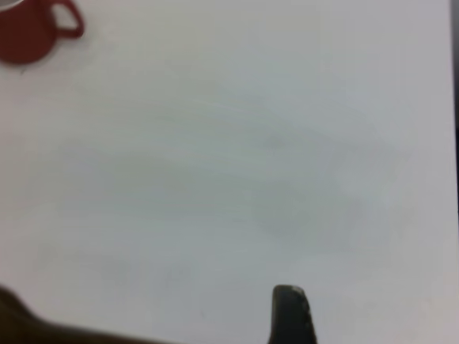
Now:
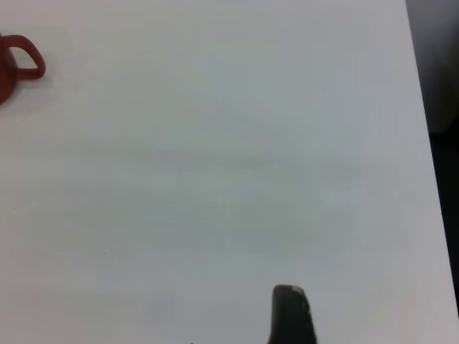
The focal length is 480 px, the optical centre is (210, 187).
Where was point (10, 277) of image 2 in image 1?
[36, 227]
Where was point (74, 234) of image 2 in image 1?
[99, 193]
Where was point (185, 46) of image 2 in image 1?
[223, 19]
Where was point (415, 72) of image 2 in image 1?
[449, 68]
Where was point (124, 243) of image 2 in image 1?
[146, 208]
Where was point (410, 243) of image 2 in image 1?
[422, 237]
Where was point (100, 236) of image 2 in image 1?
[124, 198]
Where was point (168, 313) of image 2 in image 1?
[181, 278]
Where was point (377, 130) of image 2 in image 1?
[403, 123]
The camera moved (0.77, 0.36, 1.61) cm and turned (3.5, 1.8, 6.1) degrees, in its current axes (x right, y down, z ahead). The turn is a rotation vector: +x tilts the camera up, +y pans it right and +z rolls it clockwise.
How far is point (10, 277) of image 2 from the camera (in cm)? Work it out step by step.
Same point in image 1: (36, 227)
Lens distortion: small
With the camera's turn undone = (36, 227) rotated by (-3.5, -1.8, -6.1) degrees = (24, 277)
Parallax in x = 24 - 10 = 14 px
Pixels from centre = 24 - 210 = -186 px
Depth = (focal length · move right - pixels from centre · move ahead) / parallax = (480 · 0.77 - (-186) · 1.61) / 14 = (369.6 - (-299.46)) / 14 = 669.06 / 14 = 47.8 cm
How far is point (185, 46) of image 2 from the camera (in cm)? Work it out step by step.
Same point in image 1: (223, 19)
Lens distortion: small
With the camera's turn undone = (223, 19) rotated by (-3.5, -1.8, -6.1) degrees = (192, 52)
Parallax in x = 192 - 185 = 7 px, too small to triangulate
Depth by eye ≈ 62.1 cm
